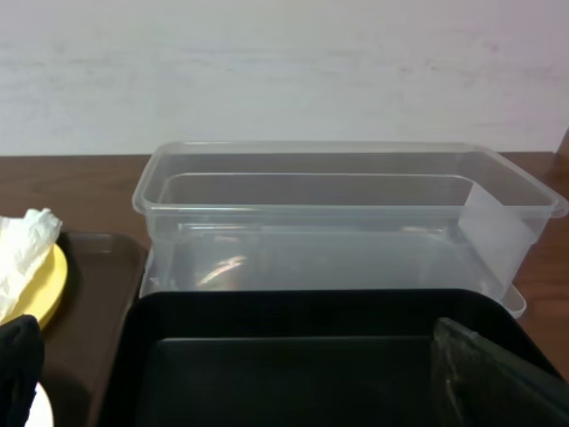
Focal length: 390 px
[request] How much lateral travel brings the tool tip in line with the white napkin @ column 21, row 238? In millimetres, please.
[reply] 191 mm to the left
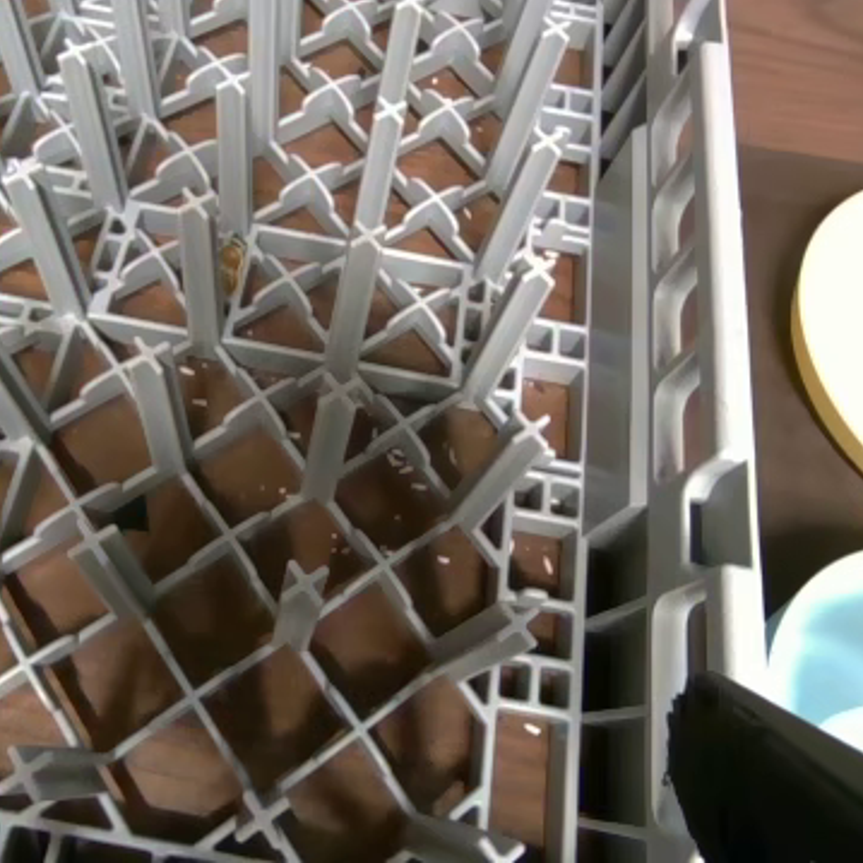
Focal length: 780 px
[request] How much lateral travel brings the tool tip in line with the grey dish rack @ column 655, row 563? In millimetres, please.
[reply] 100 mm to the right
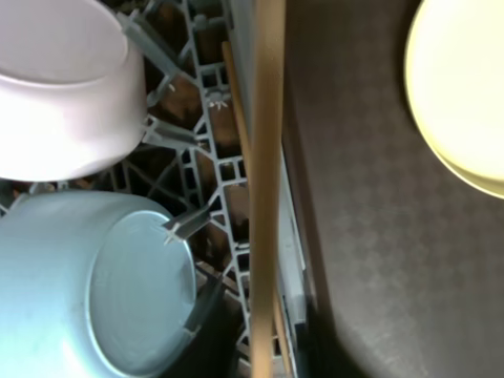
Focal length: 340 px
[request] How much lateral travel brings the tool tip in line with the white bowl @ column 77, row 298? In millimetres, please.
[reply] 75 mm to the left
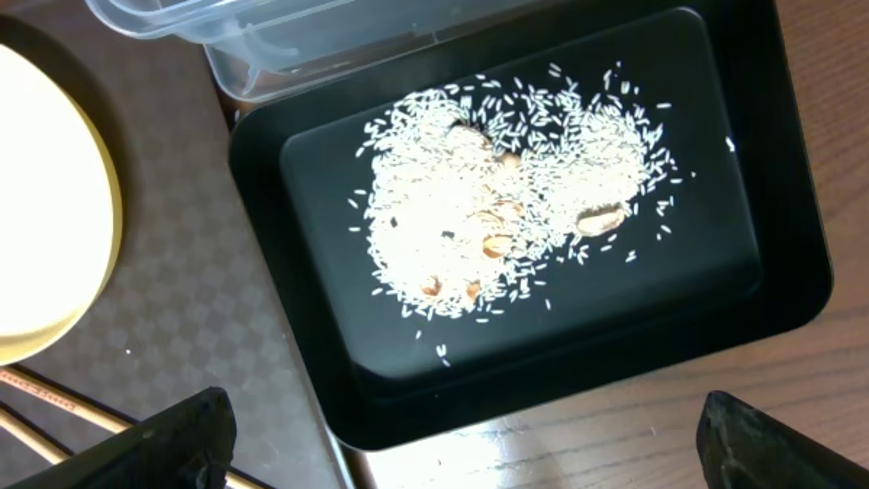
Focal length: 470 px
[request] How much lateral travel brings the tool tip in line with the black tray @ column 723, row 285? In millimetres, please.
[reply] 153 mm to the right
